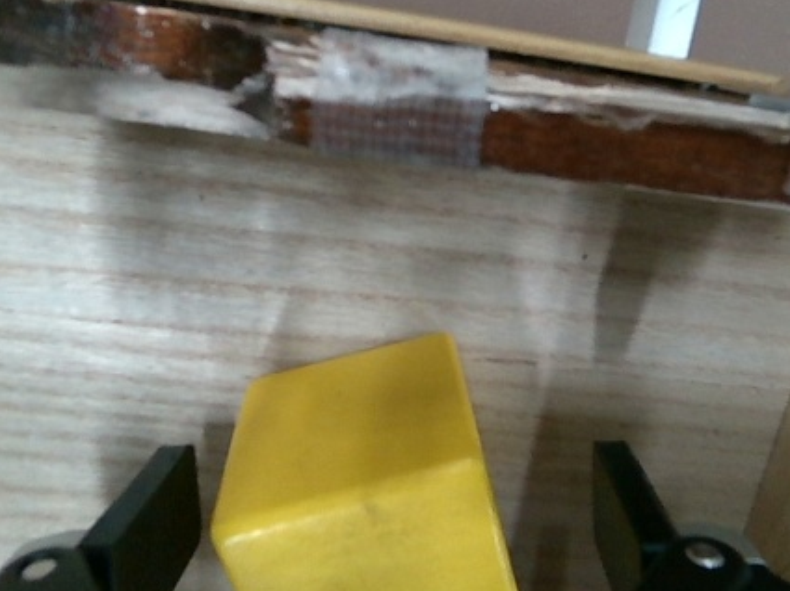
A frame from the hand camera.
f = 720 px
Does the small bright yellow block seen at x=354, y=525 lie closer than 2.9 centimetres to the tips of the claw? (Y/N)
N
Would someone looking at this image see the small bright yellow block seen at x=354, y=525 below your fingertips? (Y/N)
Y
